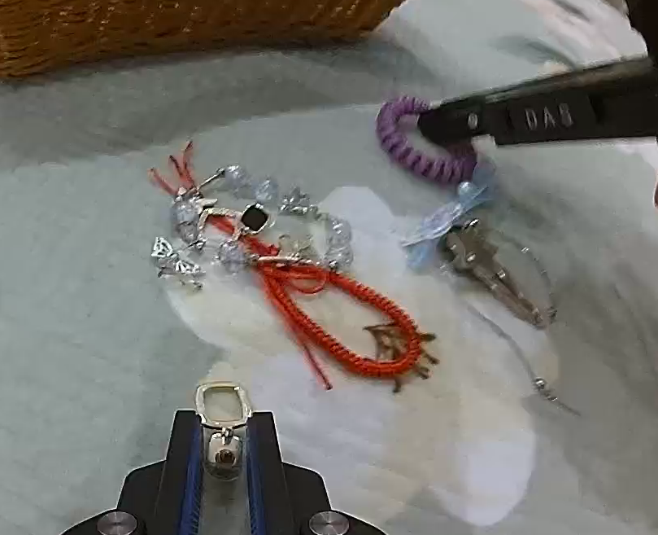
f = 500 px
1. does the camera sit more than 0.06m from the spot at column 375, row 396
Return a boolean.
true
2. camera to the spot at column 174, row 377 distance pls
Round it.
From the lens, the spot at column 174, row 377 is about 13cm away.
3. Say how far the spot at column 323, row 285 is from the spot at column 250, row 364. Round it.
The straight-line distance between the spot at column 323, row 285 and the spot at column 250, row 364 is 4cm.
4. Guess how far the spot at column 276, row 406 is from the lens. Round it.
Seen from the camera, the spot at column 276, row 406 lies at a depth of 14cm.
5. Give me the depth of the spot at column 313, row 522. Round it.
The distance from the camera to the spot at column 313, row 522 is 8cm.
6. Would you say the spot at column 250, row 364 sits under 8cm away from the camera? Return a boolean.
false
